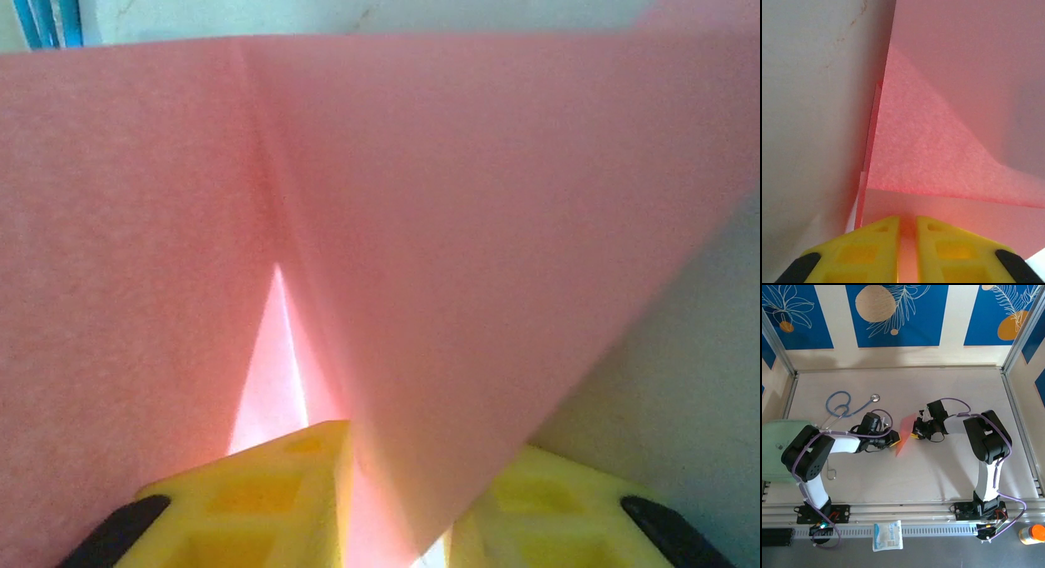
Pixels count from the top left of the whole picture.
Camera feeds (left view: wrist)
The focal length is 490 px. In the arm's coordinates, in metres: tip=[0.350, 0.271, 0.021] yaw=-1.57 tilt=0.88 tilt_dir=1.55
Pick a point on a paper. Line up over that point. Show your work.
Paper: at (432, 193)
Going straight down, the gripper lands at: (398, 443)
Error right in the picture ~ 0.000 m
Error up in the picture ~ 0.048 m
Picture right, in the arm's axes = (cos(yaw), sin(yaw)) = (cos(-1.57), sin(-1.57)) = (0.001, -1.000)
Picture up, in the arm's axes = (-sin(yaw), cos(yaw)) = (1.000, 0.001)
Move = error right * picture right + error up * picture up = 0.000 * (0.001, -1.000) + 0.048 * (1.000, 0.001) = (0.048, 0.000) m
Goal = tip + move = (0.350, 0.271) + (0.048, 0.000) = (0.398, 0.271) m
Length of the move = sqrt(0.048**2 + 0.000**2) = 0.048 m
Lined up to begin with (within 0.02 m)? 0.048 >= 0.02, so no
